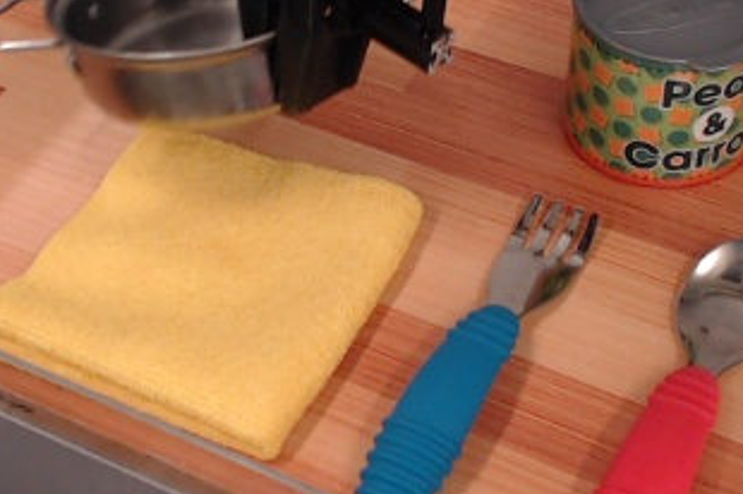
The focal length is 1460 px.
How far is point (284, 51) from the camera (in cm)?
44.1
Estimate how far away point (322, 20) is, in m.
0.405
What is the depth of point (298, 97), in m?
0.430
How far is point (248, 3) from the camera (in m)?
0.424
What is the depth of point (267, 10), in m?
0.424
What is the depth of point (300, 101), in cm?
43.0
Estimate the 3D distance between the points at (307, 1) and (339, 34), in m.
0.015
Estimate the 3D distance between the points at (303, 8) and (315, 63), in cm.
1.8
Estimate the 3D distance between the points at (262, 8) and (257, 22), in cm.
0.5
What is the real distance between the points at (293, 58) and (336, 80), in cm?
2.3
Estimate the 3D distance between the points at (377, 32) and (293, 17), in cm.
2.5
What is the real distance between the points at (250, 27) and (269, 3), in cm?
1.1
